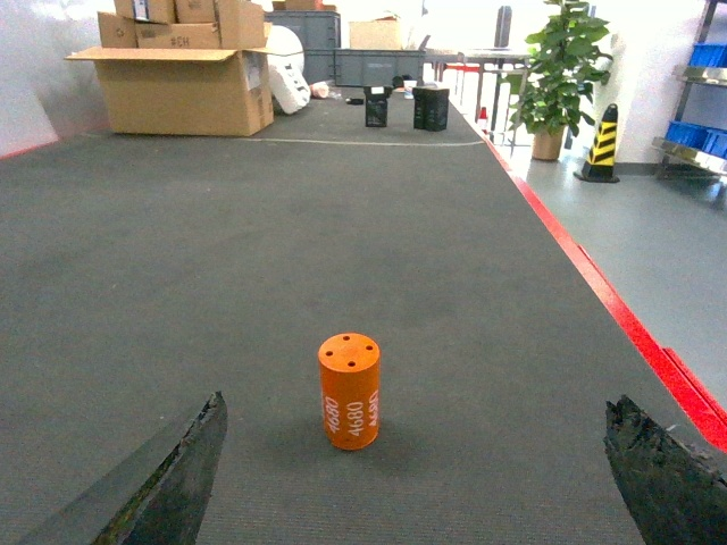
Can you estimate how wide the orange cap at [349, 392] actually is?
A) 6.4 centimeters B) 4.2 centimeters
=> B)
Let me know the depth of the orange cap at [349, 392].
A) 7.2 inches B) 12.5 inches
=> B)
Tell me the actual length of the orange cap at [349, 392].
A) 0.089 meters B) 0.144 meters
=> A)
